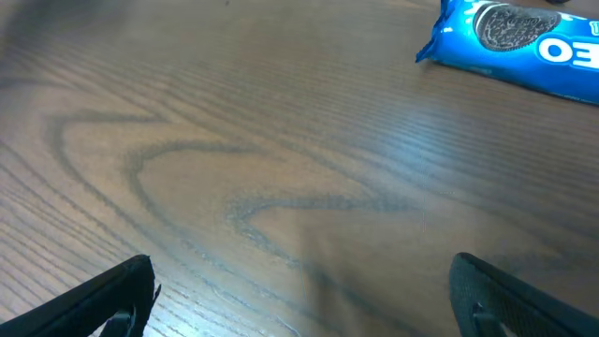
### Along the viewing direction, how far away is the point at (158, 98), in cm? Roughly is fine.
It's about 26 cm away.

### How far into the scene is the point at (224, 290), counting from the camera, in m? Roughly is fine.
Looks like 0.18 m.

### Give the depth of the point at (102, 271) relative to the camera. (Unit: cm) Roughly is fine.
Around 19 cm.

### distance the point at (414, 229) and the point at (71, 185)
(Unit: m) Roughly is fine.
Best guess: 0.25 m.

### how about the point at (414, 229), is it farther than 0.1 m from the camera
yes

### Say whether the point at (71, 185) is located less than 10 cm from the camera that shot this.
no

